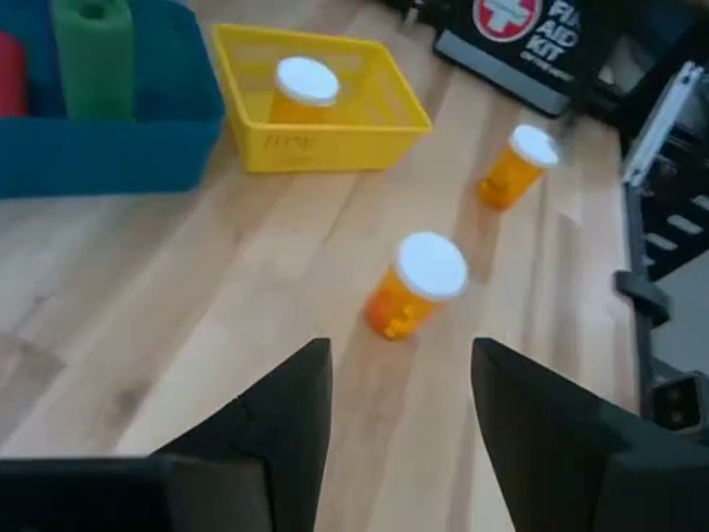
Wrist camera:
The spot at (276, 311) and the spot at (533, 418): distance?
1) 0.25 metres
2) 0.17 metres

1

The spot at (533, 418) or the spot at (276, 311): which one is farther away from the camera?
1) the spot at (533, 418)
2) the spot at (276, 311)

2

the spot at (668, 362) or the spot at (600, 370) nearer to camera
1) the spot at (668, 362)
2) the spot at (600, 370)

2

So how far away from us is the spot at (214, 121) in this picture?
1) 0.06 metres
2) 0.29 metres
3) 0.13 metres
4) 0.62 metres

2

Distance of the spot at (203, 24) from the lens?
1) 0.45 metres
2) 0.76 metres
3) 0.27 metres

1

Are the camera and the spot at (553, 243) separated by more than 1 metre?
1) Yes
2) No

2

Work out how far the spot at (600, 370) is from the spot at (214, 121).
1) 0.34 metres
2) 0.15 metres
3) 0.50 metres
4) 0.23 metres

1

